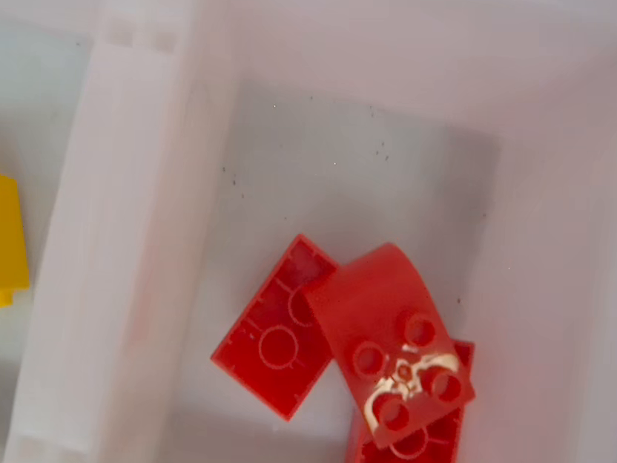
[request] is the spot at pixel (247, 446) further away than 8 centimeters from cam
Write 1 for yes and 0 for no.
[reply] 1
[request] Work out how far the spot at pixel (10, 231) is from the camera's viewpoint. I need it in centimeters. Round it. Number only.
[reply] 17
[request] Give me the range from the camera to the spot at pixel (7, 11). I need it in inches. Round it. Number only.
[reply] 7
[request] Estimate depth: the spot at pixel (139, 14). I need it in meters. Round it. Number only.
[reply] 0.11
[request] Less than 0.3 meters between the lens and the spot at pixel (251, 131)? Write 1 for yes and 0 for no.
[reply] 1
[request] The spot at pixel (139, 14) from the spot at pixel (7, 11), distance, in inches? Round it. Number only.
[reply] 4
